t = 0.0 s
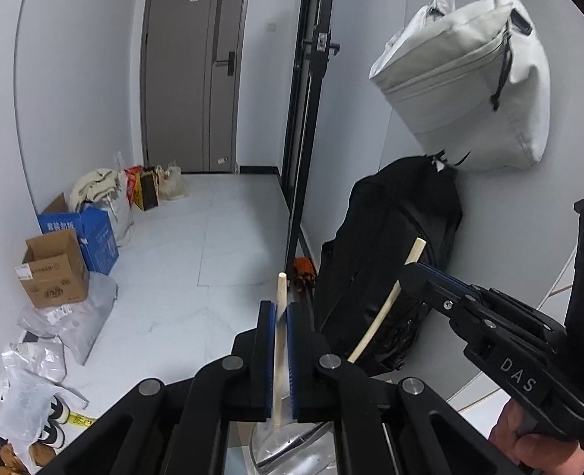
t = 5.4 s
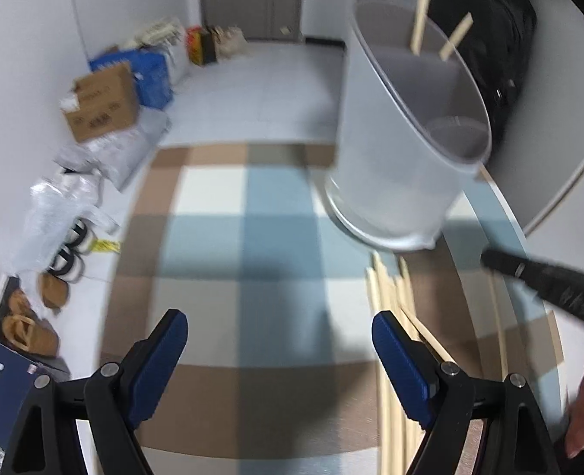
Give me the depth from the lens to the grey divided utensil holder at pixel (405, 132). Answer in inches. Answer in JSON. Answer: {"estimate_in": 4.9}
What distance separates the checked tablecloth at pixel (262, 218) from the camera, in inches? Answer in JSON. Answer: {"estimate_in": 8.8}
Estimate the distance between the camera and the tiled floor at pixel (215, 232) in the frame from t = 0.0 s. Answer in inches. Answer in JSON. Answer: {"estimate_in": 59.3}
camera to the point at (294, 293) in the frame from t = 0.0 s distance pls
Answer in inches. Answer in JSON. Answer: {"estimate_in": 44.9}
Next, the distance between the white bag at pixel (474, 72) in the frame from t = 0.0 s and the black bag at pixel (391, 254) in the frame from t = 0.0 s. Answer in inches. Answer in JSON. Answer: {"estimate_in": 11.1}
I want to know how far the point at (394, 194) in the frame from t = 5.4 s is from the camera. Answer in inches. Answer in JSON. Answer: {"estimate_in": 6.4}
